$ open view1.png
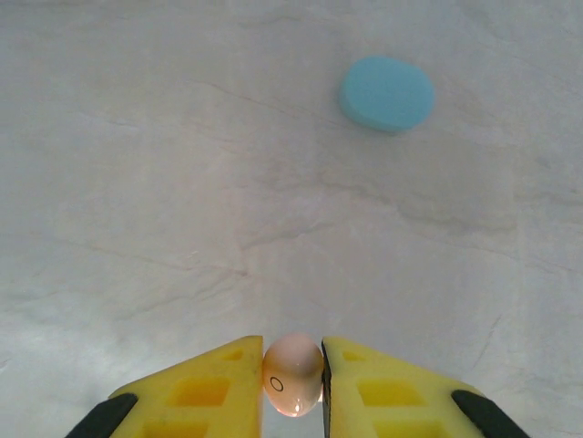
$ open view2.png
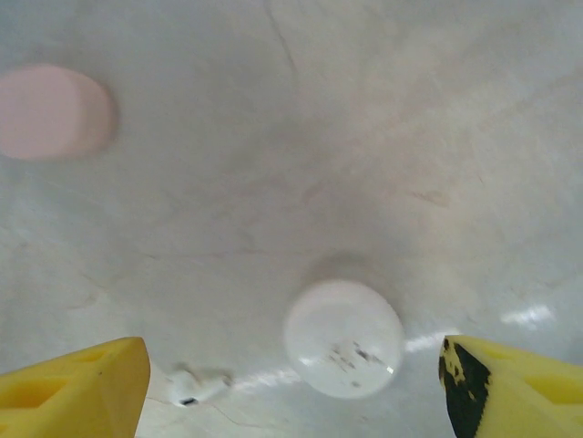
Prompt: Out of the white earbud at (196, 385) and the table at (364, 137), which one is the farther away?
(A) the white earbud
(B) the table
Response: A

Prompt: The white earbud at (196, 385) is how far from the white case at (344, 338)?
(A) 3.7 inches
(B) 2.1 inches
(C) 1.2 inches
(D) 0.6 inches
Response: A

